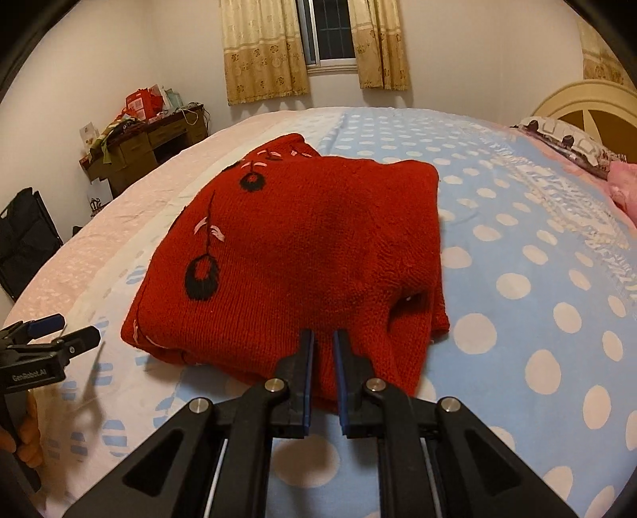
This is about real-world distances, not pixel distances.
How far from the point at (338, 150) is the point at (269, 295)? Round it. 15 inches
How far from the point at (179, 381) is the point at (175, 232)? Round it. 4 inches
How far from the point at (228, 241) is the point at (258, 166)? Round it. 3 inches
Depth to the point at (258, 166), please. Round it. 7 inches
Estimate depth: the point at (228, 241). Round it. 5 inches
